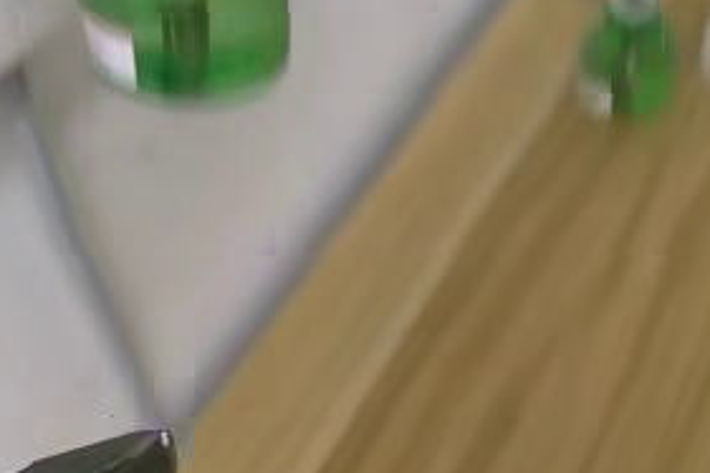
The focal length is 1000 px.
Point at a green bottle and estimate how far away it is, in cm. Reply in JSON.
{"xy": [188, 11], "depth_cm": 17.7}
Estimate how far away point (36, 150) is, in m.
0.267
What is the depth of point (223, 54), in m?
0.185
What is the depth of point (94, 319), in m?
0.318
